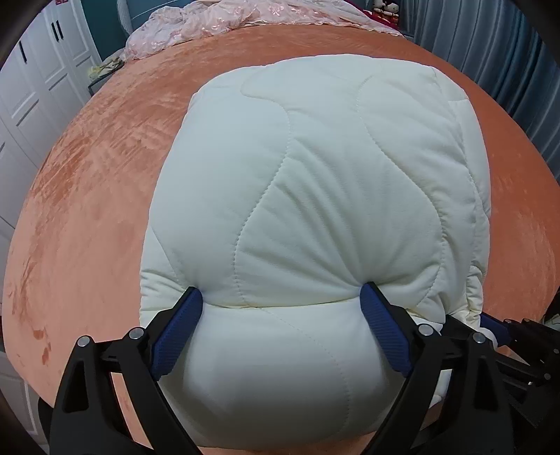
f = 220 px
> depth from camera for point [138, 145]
0.285m
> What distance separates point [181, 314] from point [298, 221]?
0.069m
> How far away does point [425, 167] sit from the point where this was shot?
0.085m
